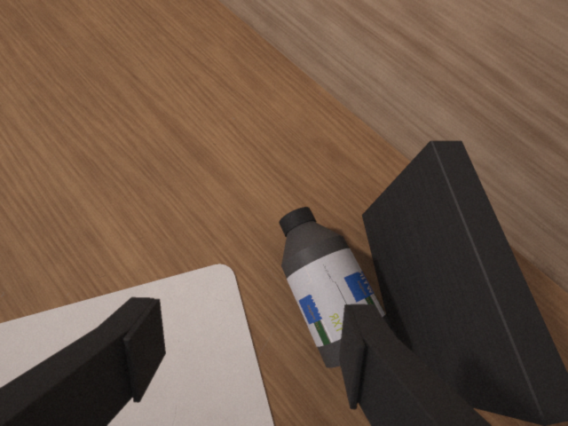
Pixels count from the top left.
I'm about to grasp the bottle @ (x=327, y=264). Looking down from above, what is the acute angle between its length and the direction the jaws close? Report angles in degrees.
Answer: 64
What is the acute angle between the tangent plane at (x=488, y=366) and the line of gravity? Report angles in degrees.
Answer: 0
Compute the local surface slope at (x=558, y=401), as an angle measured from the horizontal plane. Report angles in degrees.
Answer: 0
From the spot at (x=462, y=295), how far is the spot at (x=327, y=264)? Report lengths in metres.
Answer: 0.083
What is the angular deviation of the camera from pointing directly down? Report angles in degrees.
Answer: 26
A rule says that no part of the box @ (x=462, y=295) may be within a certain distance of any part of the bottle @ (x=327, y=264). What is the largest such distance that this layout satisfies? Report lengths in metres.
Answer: 0.014
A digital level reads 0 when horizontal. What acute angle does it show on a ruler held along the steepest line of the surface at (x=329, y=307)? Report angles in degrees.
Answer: 32
